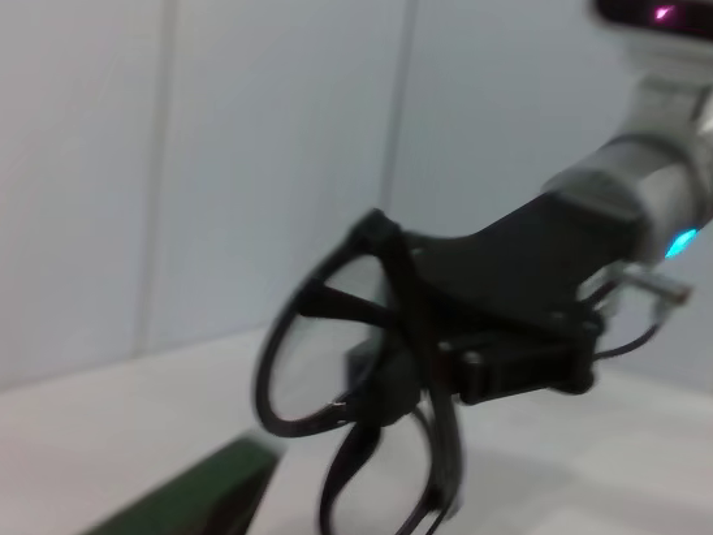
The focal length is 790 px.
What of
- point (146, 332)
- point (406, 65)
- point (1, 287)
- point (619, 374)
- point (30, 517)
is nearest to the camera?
point (30, 517)

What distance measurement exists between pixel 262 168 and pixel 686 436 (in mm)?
408

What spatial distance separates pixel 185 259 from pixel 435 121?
15.13 inches

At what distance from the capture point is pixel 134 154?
558mm

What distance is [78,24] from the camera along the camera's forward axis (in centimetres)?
49.3

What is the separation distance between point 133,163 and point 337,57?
0.908 ft

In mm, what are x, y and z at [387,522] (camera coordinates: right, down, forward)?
(16, 131, 408)

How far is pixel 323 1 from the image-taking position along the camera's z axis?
2.373ft

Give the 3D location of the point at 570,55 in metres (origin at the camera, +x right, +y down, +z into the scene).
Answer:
(0.220, -0.219, 0.816)

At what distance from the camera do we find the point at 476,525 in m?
0.422

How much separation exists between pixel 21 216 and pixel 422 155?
51.5 cm

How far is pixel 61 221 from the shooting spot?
0.518 m

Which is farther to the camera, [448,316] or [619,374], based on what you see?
[619,374]

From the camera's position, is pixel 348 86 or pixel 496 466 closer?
pixel 496 466

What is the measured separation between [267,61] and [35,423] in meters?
0.351

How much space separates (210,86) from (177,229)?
113 mm

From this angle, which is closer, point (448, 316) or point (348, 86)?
point (448, 316)

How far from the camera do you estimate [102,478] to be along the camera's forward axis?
41.0cm

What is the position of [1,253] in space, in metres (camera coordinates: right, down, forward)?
(-0.214, -0.009, 0.485)

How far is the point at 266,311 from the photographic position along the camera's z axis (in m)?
0.753

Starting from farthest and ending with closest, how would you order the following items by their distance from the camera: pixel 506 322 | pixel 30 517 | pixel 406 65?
pixel 406 65
pixel 30 517
pixel 506 322

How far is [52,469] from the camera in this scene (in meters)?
0.412

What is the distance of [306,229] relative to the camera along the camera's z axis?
778 millimetres
